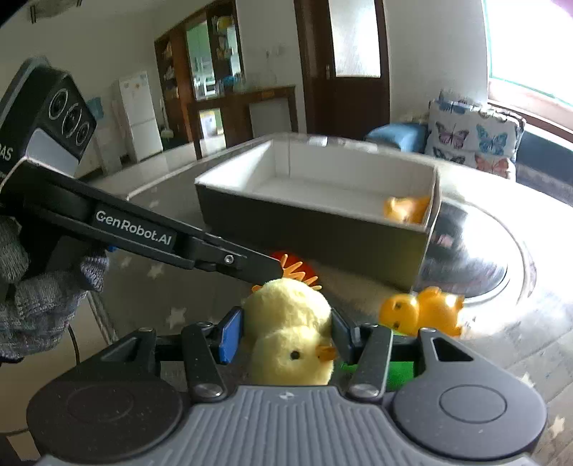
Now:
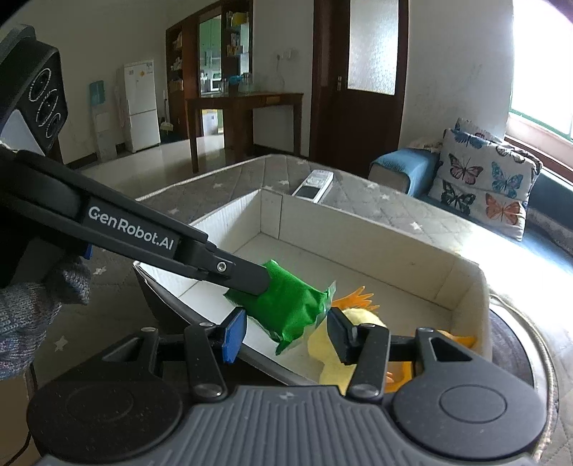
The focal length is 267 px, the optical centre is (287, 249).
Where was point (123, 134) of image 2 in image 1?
[125, 146]
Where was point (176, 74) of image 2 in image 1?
[169, 82]
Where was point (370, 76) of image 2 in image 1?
[356, 62]
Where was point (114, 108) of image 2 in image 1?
[114, 122]
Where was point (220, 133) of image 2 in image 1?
[220, 134]
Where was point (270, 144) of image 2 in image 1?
hidden
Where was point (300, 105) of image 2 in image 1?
[294, 97]
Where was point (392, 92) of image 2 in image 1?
[378, 74]
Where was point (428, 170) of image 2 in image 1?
[418, 139]
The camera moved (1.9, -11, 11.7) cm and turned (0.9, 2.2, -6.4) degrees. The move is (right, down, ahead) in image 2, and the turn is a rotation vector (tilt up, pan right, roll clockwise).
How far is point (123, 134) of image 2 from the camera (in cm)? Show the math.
Same point in image 1: (125, 146)
Lens distortion: too large to triangulate
Depth by eye ≈ 325.4 cm
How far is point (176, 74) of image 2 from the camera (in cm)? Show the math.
Same point in image 1: (169, 82)
Lens distortion: too large to triangulate
Depth by eye ≈ 326.4 cm
